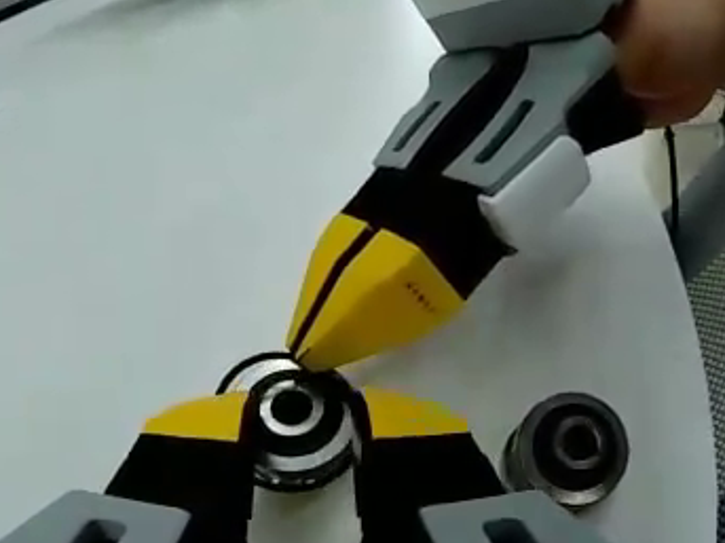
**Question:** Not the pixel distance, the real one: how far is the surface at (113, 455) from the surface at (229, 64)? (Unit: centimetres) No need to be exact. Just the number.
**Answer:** 36

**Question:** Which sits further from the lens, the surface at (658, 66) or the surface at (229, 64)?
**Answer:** surface at (229, 64)

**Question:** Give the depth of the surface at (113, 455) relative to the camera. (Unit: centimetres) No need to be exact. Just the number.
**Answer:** 13

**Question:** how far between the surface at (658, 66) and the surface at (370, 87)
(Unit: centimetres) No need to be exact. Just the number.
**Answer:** 25

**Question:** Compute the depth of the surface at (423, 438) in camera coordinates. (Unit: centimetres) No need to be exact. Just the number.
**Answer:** 9

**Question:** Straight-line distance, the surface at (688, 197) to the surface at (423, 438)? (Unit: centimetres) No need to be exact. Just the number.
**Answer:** 24

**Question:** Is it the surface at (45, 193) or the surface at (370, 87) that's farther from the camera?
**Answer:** surface at (370, 87)

